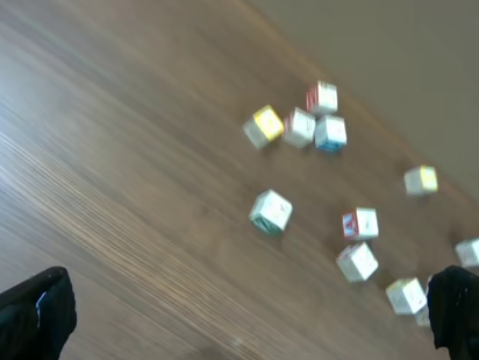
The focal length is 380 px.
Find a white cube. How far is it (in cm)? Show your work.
Position in the image: (357, 262)
Endpoints: (343, 271), (372, 254)
Apparent size = √((372 - 343)² + (271 - 254)²) = 34 px
True size ≈ 3.9 cm
Depth = focal length · true size / apparent size = 380 · 3.9 / 34 = 43.6 cm
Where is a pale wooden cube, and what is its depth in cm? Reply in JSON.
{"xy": [473, 251], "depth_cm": 52.3}
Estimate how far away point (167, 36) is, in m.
0.46
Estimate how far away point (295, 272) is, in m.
0.42
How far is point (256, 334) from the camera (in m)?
0.37
